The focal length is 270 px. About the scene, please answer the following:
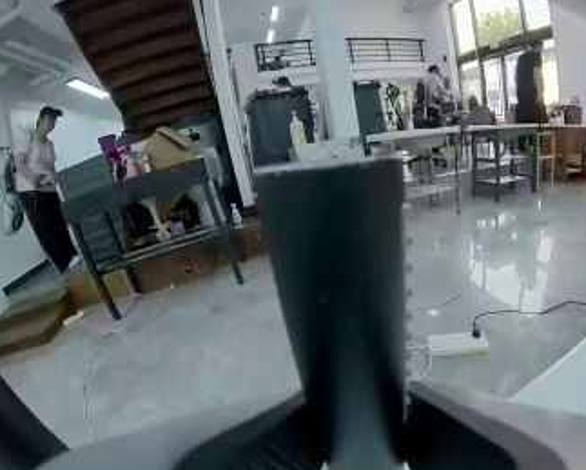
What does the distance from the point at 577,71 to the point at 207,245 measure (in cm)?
683.8

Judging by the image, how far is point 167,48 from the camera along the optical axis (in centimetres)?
273.3

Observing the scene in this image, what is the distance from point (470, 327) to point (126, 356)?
1754 mm

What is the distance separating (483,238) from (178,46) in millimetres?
3570

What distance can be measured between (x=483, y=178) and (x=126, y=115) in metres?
4.568

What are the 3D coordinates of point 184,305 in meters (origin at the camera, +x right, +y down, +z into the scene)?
(-0.737, 0.459, 1.795)

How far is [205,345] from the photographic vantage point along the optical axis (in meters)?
1.324

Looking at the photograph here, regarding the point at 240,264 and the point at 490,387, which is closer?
the point at 490,387

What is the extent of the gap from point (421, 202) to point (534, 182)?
1.400 meters

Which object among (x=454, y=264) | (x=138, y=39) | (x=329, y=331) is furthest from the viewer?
(x=138, y=39)

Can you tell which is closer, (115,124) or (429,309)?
(429,309)

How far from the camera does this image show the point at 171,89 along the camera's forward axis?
132.79 inches

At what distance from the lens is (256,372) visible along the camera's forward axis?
1.066 meters

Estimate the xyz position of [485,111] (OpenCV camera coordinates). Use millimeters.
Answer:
(2625, -1838, 3121)

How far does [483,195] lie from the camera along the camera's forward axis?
103.13 inches

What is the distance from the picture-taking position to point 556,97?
378.7 cm

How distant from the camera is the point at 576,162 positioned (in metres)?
2.543

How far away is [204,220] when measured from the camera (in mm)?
2402

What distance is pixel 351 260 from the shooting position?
0.059 m

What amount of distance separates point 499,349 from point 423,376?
32.6cm

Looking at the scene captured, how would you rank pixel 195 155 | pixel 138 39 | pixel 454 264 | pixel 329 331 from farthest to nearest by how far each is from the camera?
pixel 138 39
pixel 195 155
pixel 454 264
pixel 329 331

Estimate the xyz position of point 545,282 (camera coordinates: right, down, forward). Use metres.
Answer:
(1.280, 0.228, 1.022)

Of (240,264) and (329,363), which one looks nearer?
(329,363)
